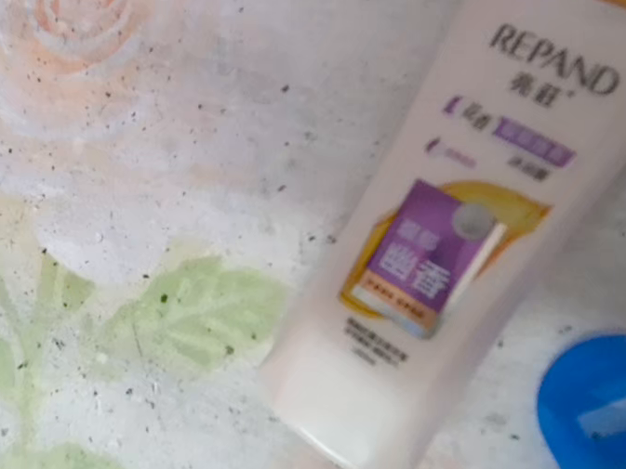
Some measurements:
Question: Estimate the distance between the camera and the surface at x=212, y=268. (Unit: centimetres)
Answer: 17.4

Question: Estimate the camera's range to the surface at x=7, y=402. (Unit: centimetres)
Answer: 18.3

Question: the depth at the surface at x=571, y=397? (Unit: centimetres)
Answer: 16.5

